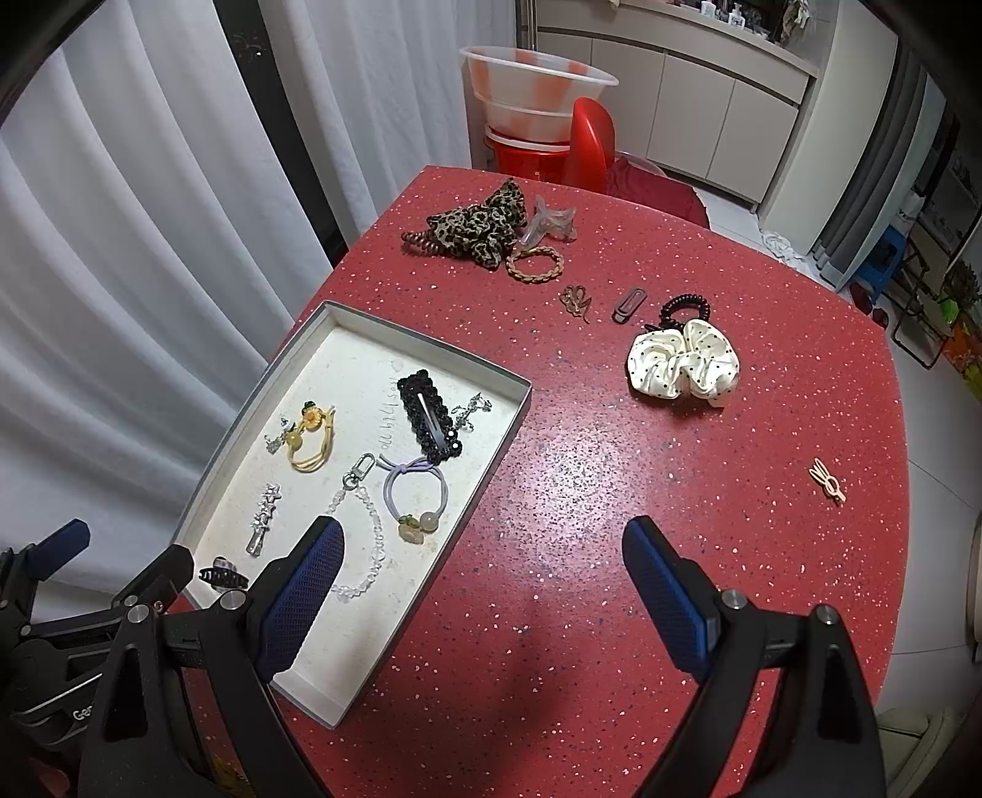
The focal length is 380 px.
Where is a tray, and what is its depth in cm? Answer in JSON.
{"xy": [345, 358], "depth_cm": 32.5}
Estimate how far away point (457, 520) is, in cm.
23.8
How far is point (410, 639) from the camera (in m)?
0.23
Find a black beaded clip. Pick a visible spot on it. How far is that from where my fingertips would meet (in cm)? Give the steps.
Where the fingertips would meet: pixel (484, 523), depth ≈ 12.9 cm
Black beaded clip: pixel (431, 422), depth ≈ 28.6 cm
Forward = object depth - fingertip depth = 28.6 - 12.9 = 15.7 cm
Right of the fingertips ≈ -3.9 cm
Down from the fingertips ≈ -3.4 cm
Distance = √(forward² + right² + down²) = √(15.7² + (-3.9)² + (-3.4)²) = 16.5 cm
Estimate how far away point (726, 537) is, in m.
0.24
